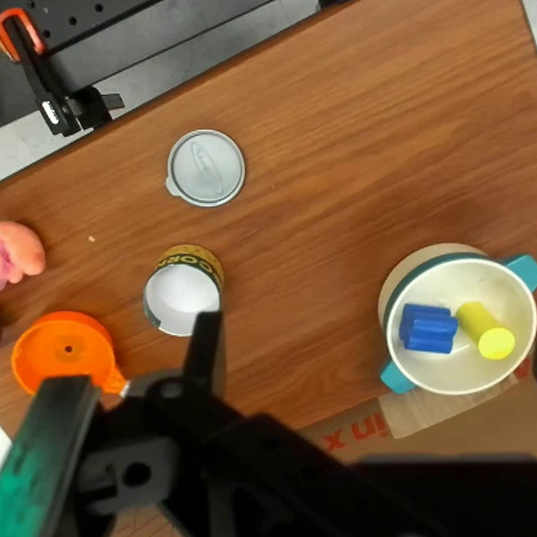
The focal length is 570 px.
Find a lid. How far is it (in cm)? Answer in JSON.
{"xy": [205, 179], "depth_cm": 48.5}
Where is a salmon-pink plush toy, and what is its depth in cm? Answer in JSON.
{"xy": [8, 257], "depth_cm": 48.7}
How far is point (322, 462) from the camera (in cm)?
8.7
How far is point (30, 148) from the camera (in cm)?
119.8
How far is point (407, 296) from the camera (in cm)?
50.9
